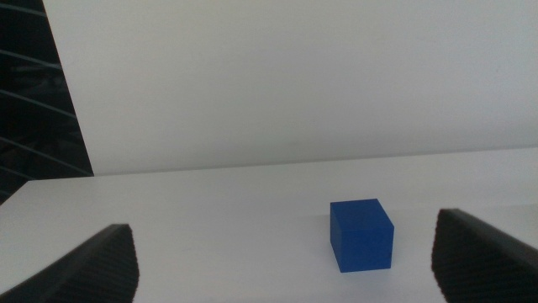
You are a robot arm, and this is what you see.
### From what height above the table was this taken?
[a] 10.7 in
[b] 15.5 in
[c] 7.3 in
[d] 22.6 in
[a] 10.7 in

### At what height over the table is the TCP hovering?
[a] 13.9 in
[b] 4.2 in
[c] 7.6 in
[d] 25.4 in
[c] 7.6 in

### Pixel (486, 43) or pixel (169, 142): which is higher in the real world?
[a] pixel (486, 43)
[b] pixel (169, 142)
[a] pixel (486, 43)

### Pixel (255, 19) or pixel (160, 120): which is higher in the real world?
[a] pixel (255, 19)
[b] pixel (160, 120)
[a] pixel (255, 19)

